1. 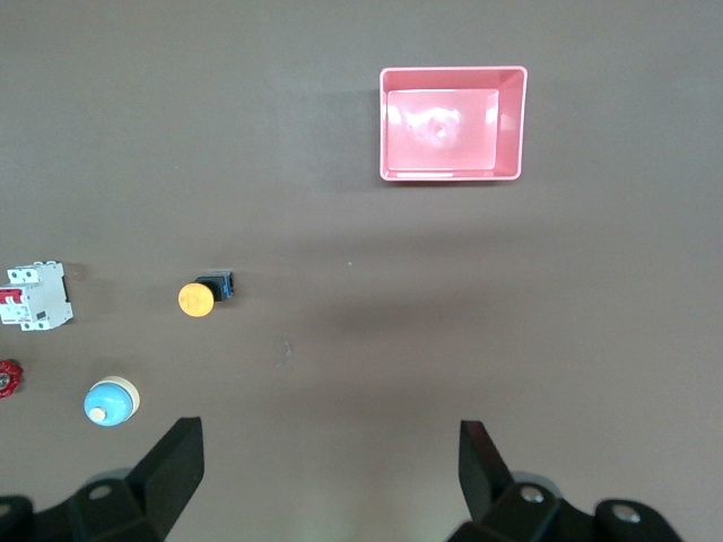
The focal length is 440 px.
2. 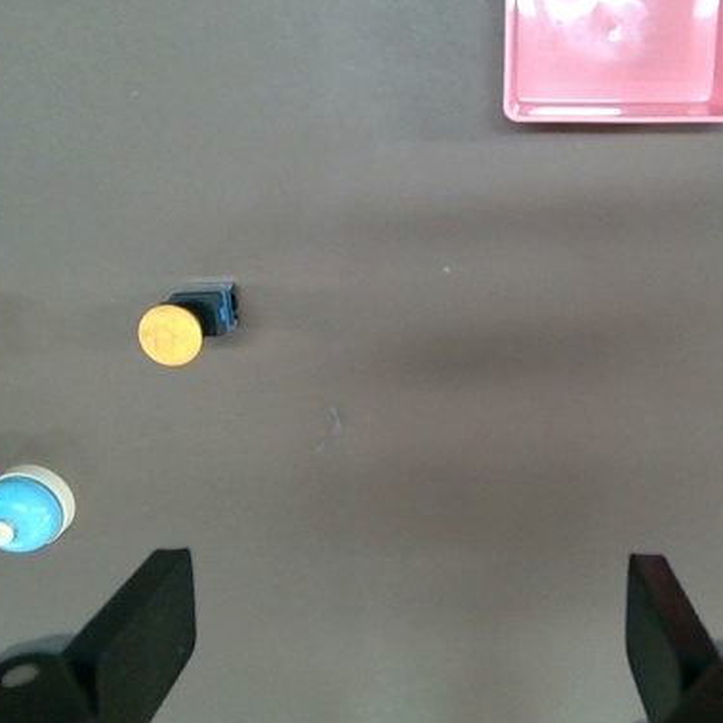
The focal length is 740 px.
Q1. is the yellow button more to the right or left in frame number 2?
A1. Left.

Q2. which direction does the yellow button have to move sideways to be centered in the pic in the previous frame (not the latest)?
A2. Right.

